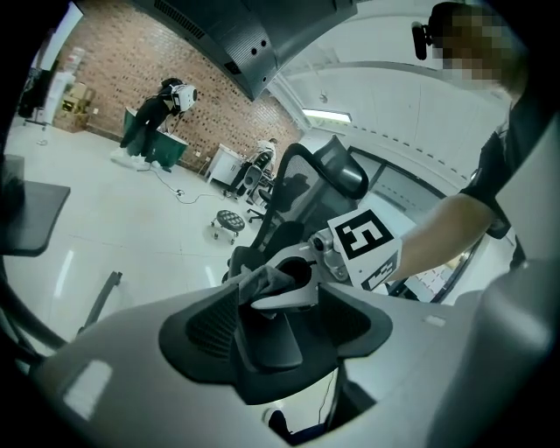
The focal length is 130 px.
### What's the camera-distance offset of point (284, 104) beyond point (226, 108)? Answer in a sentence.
The depth gap between point (226, 108) and the farther point (284, 104) is 1.7 feet.

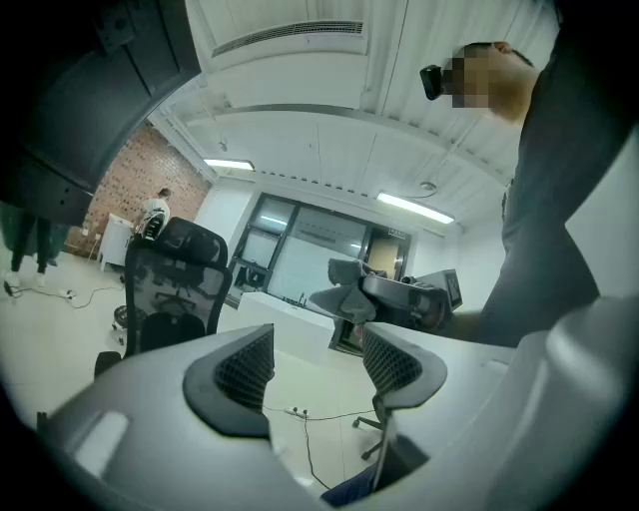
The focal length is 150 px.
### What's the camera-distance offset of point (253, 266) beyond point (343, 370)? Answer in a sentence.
The depth gap between point (343, 370) and the farther point (253, 266) is 4.1 feet.

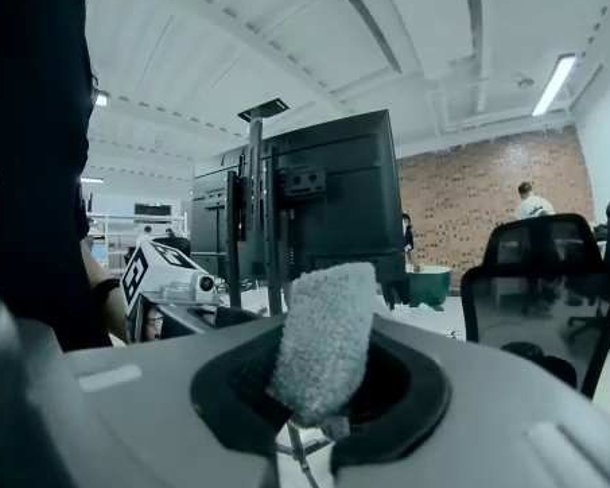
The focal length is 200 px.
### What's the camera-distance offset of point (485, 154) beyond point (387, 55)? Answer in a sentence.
The depth gap between point (387, 55) and the farther point (485, 154) is 3.6 feet.

